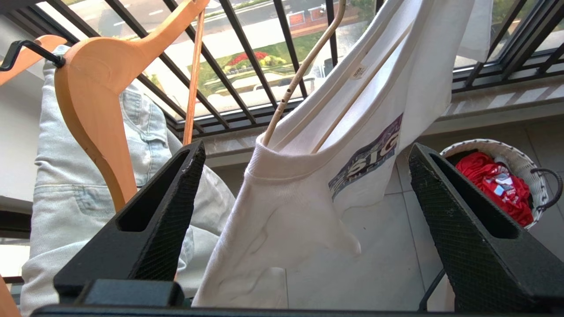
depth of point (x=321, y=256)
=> 122.4 centimeters.
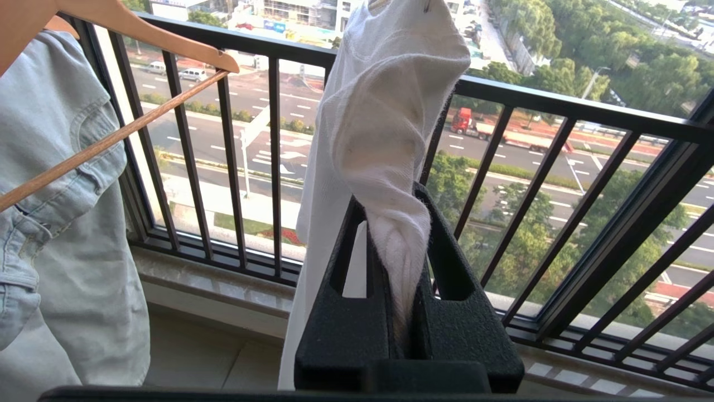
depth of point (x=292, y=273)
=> 119.2 centimeters.
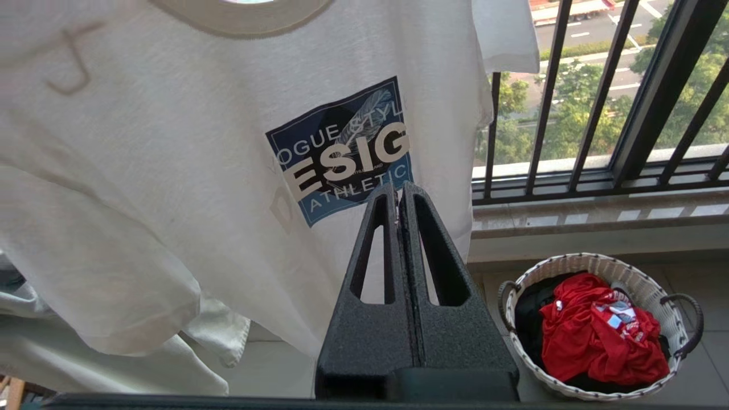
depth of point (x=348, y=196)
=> 39.0 centimeters.
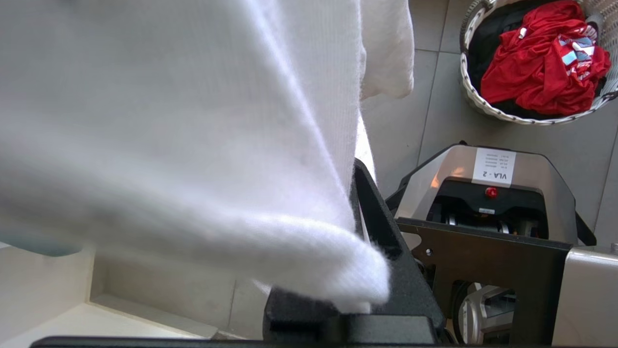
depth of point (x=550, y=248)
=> 26.3 centimeters.
